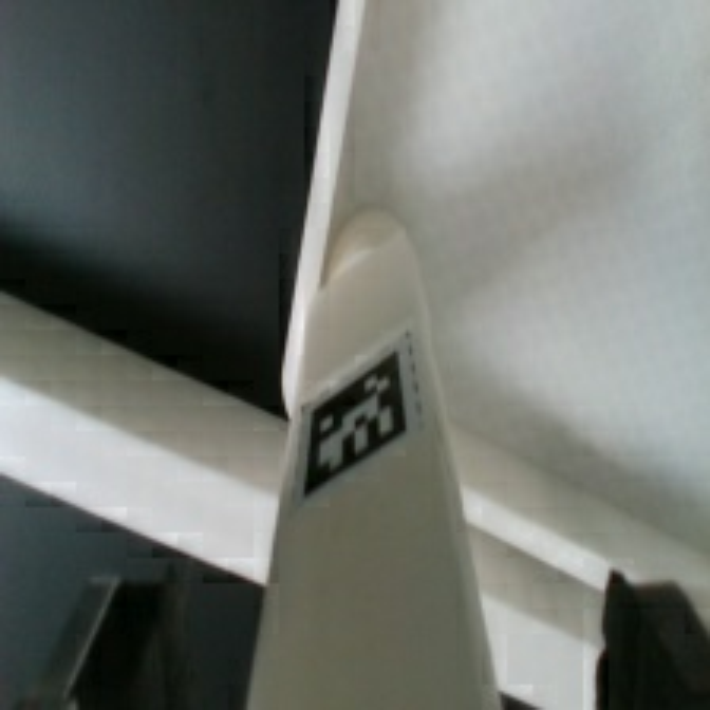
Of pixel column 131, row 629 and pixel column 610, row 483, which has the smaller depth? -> pixel column 131, row 629
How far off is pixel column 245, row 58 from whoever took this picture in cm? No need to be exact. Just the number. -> 16
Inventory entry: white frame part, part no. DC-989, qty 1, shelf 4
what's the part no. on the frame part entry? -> DC-989
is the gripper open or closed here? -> Open, jaws spread apart
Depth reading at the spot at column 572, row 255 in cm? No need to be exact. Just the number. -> 17
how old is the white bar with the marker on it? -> Can't tell its age from a photo.
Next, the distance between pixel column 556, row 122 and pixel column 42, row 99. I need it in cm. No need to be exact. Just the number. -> 17
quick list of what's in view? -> A whitish bar with a black-and-white square marker, a white crosspiece, a pale panel, dark background areas and two dark gripper jaws.
